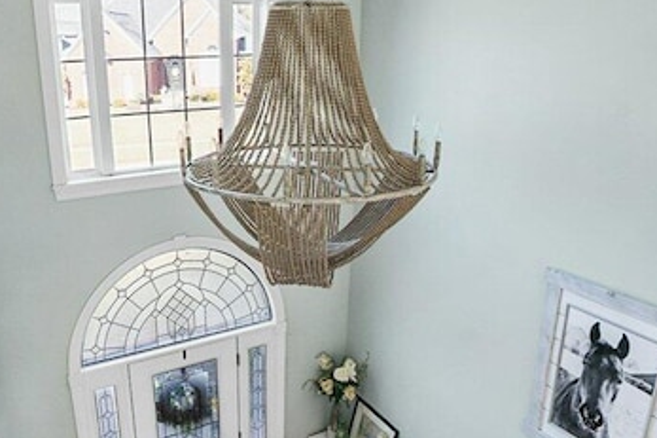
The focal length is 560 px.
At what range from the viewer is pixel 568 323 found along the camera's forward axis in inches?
124

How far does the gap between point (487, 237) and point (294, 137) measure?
223 centimetres

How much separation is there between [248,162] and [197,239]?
2.42 m

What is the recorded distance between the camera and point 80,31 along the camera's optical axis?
127 inches

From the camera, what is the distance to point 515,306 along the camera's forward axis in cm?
345

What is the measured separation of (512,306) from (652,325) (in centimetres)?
79

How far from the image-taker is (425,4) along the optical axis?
371cm

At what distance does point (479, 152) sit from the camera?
352 cm

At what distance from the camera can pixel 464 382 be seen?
386 cm

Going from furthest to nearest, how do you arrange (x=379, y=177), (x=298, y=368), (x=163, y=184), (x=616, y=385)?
1. (x=298, y=368)
2. (x=163, y=184)
3. (x=616, y=385)
4. (x=379, y=177)

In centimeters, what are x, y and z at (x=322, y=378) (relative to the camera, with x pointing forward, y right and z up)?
(488, -8, -135)

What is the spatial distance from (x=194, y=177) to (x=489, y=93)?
2249mm

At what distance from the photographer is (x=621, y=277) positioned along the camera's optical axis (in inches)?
114

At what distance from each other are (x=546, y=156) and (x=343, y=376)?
8.16 ft

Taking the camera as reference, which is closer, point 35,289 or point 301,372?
point 35,289

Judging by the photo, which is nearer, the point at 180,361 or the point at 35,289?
the point at 35,289

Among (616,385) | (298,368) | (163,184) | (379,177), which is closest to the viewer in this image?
(379,177)

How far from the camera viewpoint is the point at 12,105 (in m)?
3.04

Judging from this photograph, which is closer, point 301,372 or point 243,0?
point 243,0

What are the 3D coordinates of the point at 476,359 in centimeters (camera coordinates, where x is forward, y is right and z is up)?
(375, 90, -88)

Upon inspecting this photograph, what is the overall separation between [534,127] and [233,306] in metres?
2.48

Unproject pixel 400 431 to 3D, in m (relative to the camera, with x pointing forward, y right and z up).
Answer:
(4.50, 0.52, -1.63)

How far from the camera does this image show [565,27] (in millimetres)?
2968
